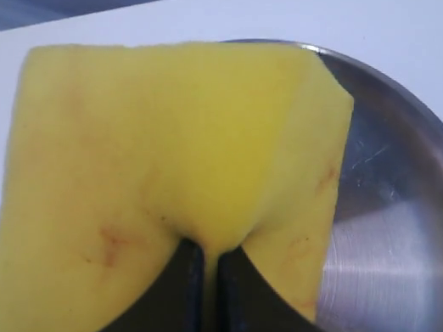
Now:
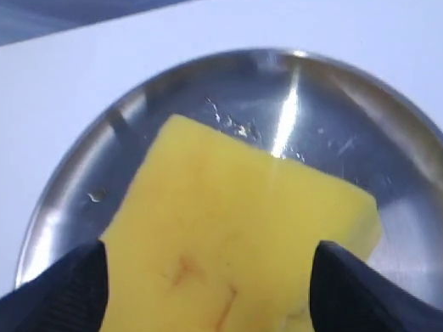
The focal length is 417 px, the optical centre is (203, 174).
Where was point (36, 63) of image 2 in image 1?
[22, 39]
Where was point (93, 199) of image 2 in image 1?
hidden
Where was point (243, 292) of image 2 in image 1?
hidden
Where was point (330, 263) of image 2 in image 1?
on the gripper
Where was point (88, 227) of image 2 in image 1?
hidden
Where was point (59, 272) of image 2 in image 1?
on the gripper
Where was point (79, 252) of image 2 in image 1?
on the gripper
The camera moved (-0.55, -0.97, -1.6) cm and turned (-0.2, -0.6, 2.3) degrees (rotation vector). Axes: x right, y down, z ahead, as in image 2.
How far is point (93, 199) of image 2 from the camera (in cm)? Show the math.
Match in image 1: hidden, so can't triangulate
Depth ≈ 27.7 cm
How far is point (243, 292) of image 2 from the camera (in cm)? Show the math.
Match in image 1: hidden, so can't triangulate
Depth ≈ 16.1 cm
